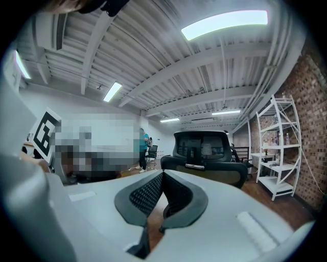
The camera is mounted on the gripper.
Point (140,70) vs point (179,104): is the first one nearer the camera?
=> yes
How far is point (136,72) from where the picture was taken? Answer in m. A rough figure will do. Just the number.
=> 1.9
I need to know: is point (183,62) nearer the camera than point (219,97) is?
=> yes
Please tell me the depth of point (164,62) as seen from the camera. Answer in m. A rough figure will do. Just the number.
=> 1.6
